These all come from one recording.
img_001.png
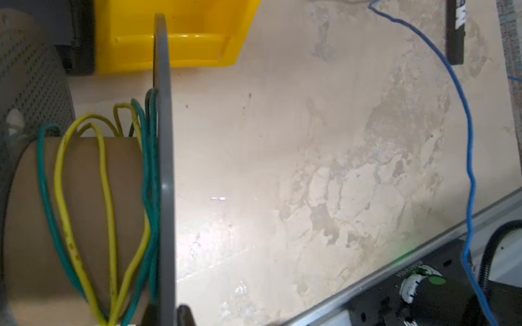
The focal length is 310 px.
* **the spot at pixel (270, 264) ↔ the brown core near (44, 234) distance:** 26.6 centimetres.
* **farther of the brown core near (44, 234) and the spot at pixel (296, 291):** The spot at pixel (296, 291).
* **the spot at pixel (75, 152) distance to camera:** 11.5 centimetres.
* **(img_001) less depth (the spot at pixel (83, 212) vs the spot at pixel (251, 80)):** The spot at pixel (83, 212).
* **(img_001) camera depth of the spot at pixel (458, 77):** 50.0 centimetres.
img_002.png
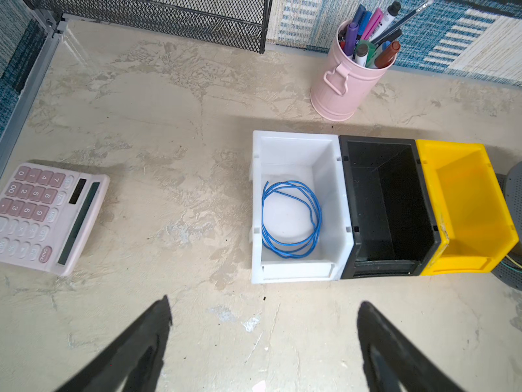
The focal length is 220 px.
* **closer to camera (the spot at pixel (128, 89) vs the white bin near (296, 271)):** The white bin near (296, 271).
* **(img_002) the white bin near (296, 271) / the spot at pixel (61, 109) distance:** 43.0 centimetres.
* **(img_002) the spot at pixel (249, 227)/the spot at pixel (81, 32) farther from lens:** The spot at pixel (81, 32).
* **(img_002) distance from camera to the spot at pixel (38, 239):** 27.4 centimetres.
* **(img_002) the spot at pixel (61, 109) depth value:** 34.8 centimetres.
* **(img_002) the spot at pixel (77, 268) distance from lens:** 29.2 centimetres.
